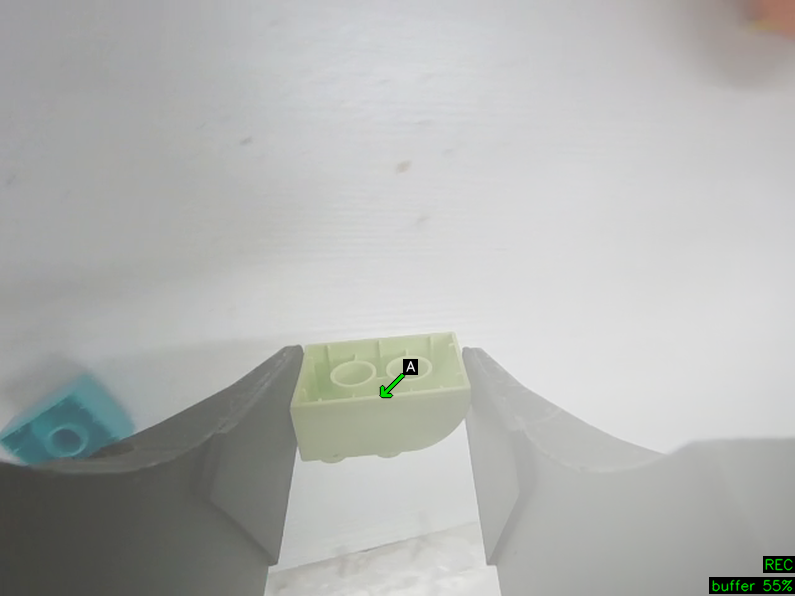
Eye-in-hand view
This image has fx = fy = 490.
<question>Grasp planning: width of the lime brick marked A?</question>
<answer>4.7 centimetres</answer>
